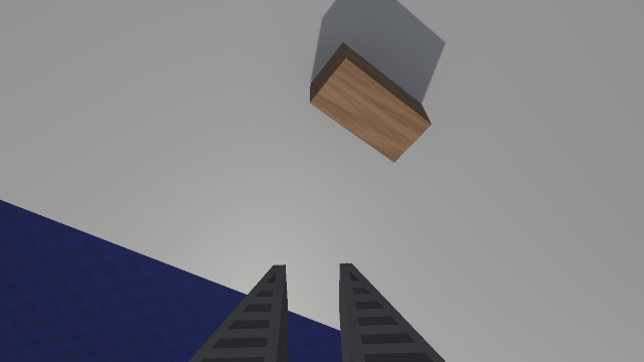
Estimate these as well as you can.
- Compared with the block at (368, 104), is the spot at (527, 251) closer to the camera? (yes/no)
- No
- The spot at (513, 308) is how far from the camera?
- 31.0 cm.
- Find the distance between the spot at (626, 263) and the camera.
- I'd say 29.0 cm.
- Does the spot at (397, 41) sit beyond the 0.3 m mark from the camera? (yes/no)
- No
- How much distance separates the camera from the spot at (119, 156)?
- 24.5 cm from the camera.
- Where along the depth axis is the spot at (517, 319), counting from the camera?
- Looks like 31.6 cm.
